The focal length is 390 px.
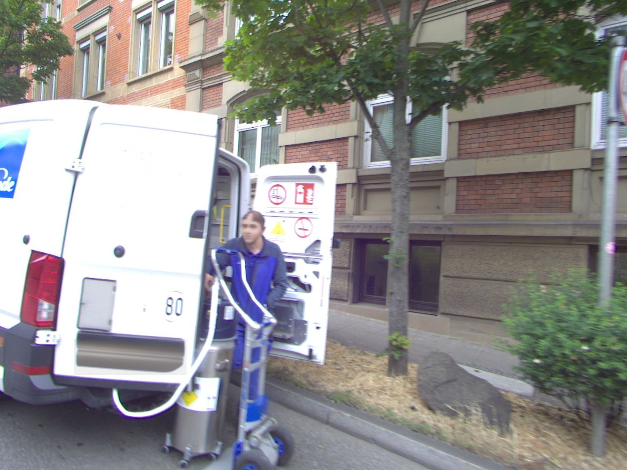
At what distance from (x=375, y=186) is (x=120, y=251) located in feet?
19.8

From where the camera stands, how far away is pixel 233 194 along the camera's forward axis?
379cm

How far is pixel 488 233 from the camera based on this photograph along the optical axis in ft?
20.6

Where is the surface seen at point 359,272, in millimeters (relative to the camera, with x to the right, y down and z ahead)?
(921, 735, 7786)

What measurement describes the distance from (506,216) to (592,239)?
113 cm

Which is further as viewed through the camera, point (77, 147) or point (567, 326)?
point (567, 326)

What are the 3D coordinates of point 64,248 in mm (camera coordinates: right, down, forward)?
(-1536, 83, 2326)

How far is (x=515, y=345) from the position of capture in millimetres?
5956

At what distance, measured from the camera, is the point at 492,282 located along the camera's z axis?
630cm

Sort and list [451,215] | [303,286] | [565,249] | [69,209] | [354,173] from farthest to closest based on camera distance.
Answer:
[354,173]
[451,215]
[565,249]
[303,286]
[69,209]

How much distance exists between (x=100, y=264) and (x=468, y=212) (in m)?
5.87

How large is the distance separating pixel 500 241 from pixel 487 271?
49 centimetres

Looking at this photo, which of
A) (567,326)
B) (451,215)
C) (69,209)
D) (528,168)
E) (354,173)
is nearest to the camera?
(69,209)

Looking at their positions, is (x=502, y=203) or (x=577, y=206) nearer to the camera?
(x=577, y=206)

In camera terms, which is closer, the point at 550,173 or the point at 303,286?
the point at 303,286

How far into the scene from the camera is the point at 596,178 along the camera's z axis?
5.88m

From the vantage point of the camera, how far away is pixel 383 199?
771cm

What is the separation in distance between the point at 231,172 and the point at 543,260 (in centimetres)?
488

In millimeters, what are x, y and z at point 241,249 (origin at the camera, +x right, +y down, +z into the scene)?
(-596, 115, 3162)

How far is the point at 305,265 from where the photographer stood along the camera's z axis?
3.46 metres

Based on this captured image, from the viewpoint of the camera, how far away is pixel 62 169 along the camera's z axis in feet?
7.66

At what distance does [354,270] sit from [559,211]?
3513 mm

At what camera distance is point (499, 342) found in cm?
615
